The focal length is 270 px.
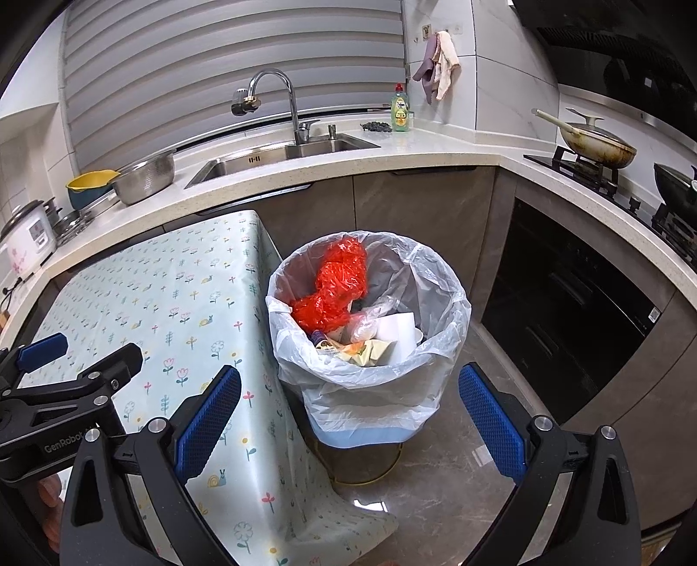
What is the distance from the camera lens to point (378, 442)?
0.302m

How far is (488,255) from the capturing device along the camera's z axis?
932mm

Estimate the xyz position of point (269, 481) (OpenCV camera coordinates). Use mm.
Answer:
(-63, 147, 167)

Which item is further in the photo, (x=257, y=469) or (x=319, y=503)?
(x=319, y=503)

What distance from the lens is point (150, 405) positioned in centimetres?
20.8

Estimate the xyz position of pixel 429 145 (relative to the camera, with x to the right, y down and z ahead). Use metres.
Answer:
(0.245, -0.459, 0.724)

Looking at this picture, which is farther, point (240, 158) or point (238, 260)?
point (240, 158)

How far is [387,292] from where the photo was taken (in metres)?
0.471

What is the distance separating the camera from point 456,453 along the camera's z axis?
2.474 feet

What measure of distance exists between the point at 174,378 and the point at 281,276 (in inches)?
7.43

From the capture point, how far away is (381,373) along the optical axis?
0.246 meters

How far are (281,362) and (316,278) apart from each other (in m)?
0.144

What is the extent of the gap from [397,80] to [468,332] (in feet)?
4.035

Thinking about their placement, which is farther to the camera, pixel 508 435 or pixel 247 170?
pixel 247 170

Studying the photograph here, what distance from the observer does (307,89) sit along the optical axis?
910 mm

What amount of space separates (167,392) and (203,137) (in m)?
1.108

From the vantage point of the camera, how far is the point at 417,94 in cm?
96.3

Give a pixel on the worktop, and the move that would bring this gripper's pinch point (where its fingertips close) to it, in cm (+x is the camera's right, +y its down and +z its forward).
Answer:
(153, 295), offset (-32.0, -3.2, 22.4)
